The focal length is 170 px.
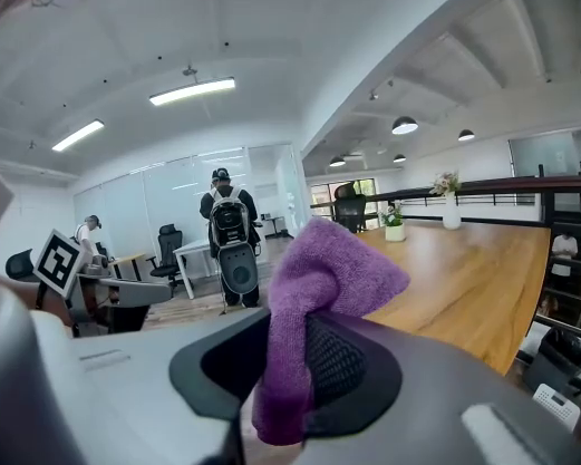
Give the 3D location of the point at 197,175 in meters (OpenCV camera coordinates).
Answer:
(-1.820, -1.106, 2.942)

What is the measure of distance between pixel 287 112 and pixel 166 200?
10.214ft

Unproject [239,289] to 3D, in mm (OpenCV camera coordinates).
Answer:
(-459, 514, 1438)

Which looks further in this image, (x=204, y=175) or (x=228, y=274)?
(x=204, y=175)

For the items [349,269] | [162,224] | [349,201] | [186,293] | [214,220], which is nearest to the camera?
[349,269]

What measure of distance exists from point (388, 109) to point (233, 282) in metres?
5.68

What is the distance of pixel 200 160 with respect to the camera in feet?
9.58

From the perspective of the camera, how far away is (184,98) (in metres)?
2.40

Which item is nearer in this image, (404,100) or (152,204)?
(152,204)

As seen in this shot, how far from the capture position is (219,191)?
149.2 cm

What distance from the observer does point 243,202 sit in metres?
1.56

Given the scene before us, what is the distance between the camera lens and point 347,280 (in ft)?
0.30

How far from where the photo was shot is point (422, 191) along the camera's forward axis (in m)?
1.12

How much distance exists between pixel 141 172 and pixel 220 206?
2944 millimetres

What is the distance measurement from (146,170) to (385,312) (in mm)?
4183

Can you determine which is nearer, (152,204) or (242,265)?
(242,265)

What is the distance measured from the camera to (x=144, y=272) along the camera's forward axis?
8.998 feet

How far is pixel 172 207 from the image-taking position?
9.435ft

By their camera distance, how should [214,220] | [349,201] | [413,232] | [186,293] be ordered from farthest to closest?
[186,293]
[349,201]
[214,220]
[413,232]

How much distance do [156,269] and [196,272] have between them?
0.78 metres

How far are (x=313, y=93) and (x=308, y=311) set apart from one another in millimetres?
3213

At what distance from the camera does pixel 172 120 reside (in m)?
2.64

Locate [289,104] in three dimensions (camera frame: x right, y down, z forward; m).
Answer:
(-0.023, -2.817, 3.126)
